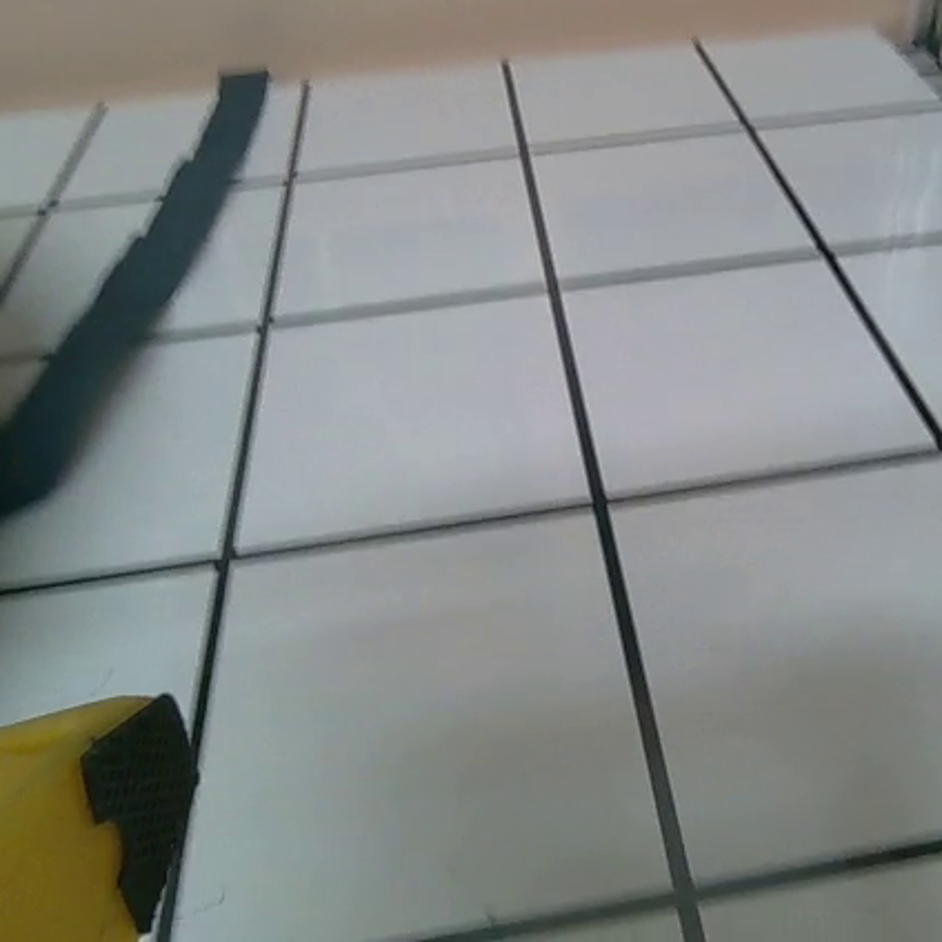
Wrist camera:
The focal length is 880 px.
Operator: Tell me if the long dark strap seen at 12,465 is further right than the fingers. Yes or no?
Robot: no
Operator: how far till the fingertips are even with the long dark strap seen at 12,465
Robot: ~14.5 centimetres
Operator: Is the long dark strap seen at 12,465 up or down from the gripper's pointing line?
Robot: down
